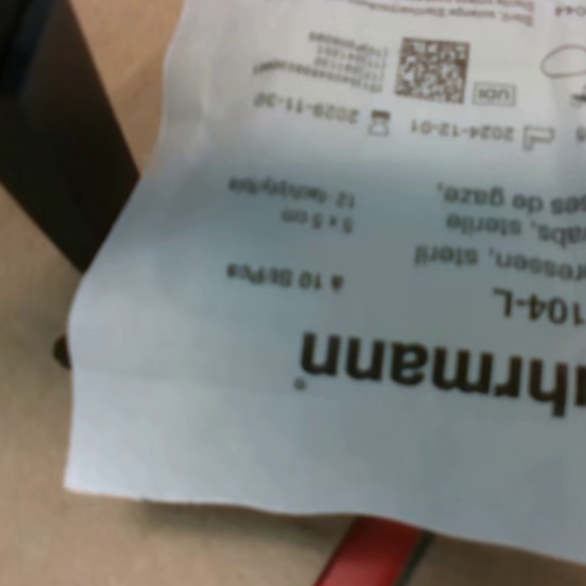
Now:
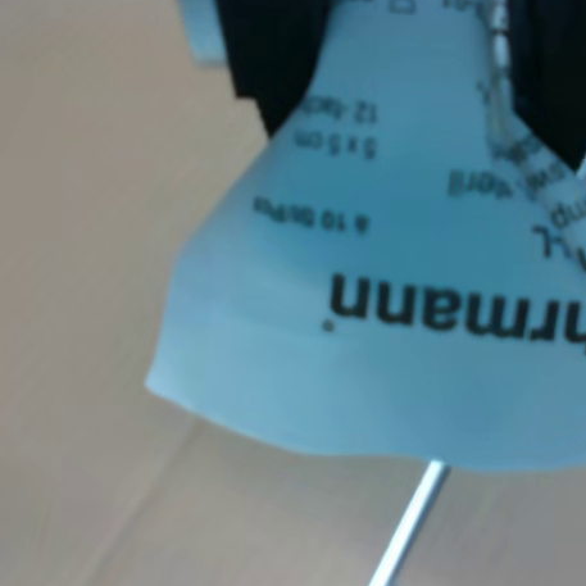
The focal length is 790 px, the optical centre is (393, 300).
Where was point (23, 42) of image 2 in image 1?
out of view
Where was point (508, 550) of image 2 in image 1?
out of view
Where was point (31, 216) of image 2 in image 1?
out of view
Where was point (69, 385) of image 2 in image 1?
out of view
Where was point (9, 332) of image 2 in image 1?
out of view
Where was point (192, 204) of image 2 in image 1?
out of view
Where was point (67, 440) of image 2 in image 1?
out of view
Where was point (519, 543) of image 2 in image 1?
out of view
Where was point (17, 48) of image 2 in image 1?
out of view
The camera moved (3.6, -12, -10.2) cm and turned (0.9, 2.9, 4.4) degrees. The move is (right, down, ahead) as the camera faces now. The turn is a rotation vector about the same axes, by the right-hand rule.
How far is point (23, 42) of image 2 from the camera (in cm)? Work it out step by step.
In image 1: out of view, so can't triangulate
Depth ≈ 34.8 cm
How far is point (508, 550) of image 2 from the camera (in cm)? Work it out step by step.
In image 1: out of view, so can't triangulate
Depth ≈ 24.2 cm
